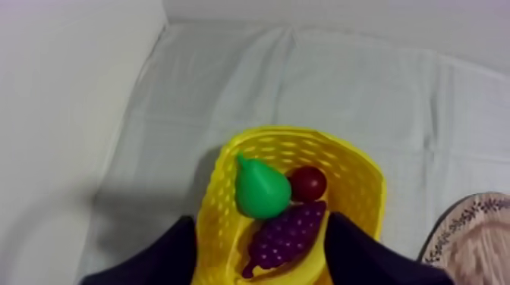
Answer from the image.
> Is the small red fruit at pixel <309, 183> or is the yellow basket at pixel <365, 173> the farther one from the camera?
The small red fruit, it's more distant.
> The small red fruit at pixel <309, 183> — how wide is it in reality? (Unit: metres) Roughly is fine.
Maybe 0.05m.
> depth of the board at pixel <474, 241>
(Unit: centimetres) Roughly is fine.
That's 34cm.
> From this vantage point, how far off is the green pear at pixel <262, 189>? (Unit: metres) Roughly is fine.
0.34m or so.
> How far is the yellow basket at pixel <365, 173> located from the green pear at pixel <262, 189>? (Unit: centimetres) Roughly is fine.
Best guess: 12cm.
